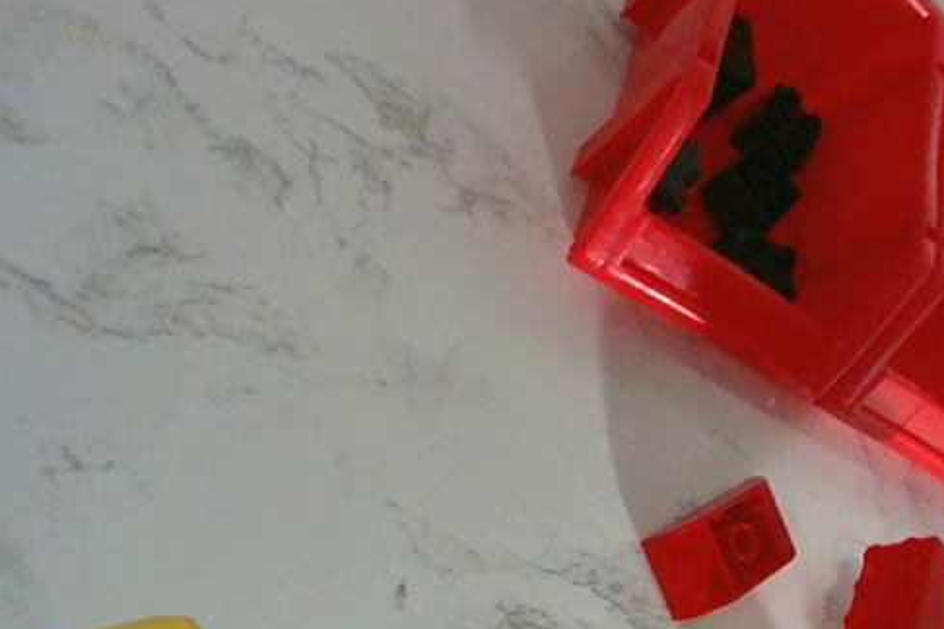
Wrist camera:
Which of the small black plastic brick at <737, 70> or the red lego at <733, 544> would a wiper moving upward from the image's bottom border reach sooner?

The red lego.

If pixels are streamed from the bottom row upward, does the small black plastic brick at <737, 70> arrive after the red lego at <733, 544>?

Yes.

